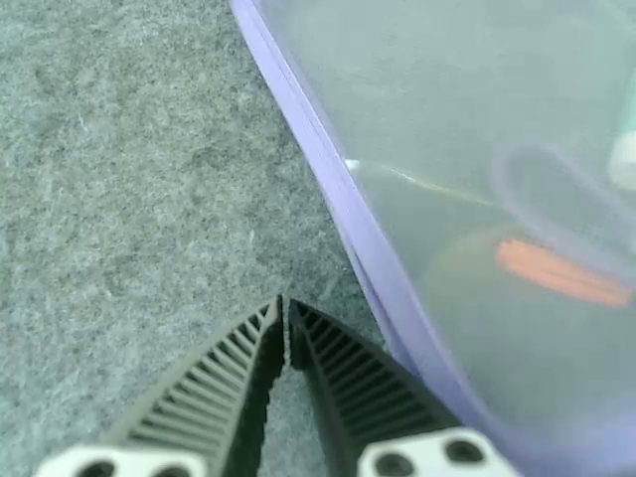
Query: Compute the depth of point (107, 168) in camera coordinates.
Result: 0.168 m from the camera.
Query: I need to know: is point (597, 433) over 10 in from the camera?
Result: No.
